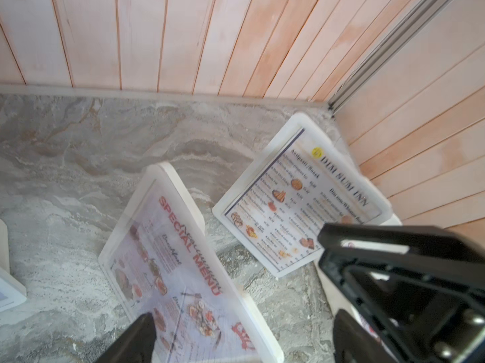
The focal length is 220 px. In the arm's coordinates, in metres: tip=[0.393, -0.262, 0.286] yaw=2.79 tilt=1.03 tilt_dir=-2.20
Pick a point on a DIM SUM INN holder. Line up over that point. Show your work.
DIM SUM INN holder: pixel (299, 204)
Where the gripper would land: (183, 322)
Error right in the picture ≈ 0.143 m
Error up in the picture ≈ 0.136 m
Picture right, in the arm's axes = (cos(yaw), sin(yaw)) = (cos(2.79), sin(2.79)) = (-0.939, 0.344)
Picture up, in the arm's axes = (-sin(yaw), cos(yaw)) = (-0.344, -0.939)
Move = error right × picture right + error up × picture up = 0.143 × (-0.939, 0.344) + 0.136 × (-0.344, -0.939) = (-0.181, -0.079) m
Goal = tip + move = (0.393, -0.262) + (-0.181, -0.079) = (0.212, -0.341) m
Distance to move = √((-0.181)² + (-0.079)²) = 0.197 m
Lined up to begin with (within 0.02 m)? 0.197 ≥ 0.02, so no
